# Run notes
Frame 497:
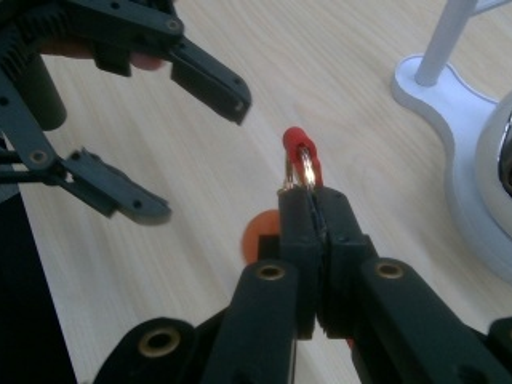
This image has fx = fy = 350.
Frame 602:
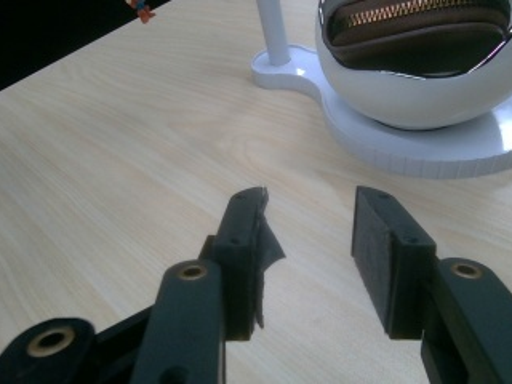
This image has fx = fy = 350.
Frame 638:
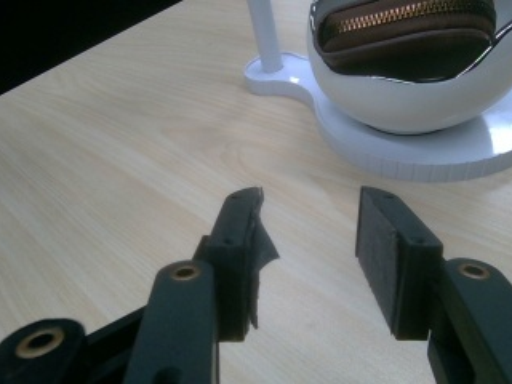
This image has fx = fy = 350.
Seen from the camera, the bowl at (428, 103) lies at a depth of 18.1 cm.
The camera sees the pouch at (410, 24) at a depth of 15.5 cm.
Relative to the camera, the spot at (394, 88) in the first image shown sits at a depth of 31.2 cm.
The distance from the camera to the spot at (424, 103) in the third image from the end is 29.5 cm.
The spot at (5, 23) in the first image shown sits 13.9 cm from the camera.
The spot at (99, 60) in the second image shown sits 47.0 cm from the camera.
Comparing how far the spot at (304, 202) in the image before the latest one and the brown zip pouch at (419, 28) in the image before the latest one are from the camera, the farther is the spot at (304, 202) in the image before the latest one.
